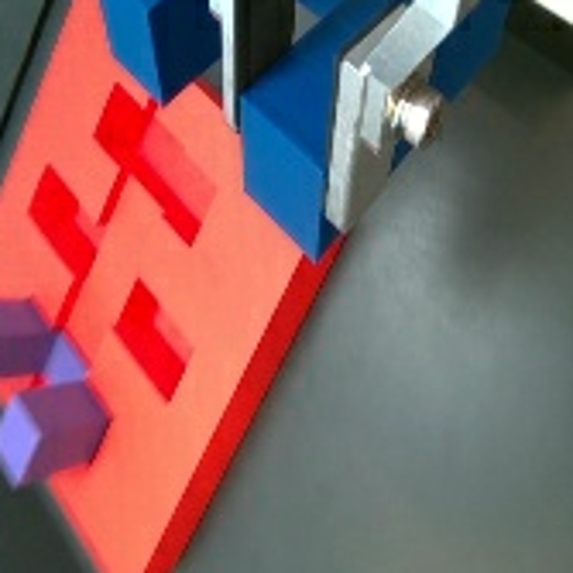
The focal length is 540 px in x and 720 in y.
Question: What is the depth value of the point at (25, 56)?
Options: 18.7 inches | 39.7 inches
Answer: 18.7 inches

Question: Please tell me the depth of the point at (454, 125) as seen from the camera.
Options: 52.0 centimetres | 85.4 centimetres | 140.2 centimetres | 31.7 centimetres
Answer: 31.7 centimetres

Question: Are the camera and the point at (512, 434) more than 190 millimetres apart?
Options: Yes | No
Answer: Yes

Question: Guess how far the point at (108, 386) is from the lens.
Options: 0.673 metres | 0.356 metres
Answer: 0.356 metres

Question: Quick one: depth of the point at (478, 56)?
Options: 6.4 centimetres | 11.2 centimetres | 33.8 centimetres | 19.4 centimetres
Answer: 19.4 centimetres

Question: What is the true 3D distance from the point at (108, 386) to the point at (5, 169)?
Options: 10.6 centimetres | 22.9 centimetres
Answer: 22.9 centimetres

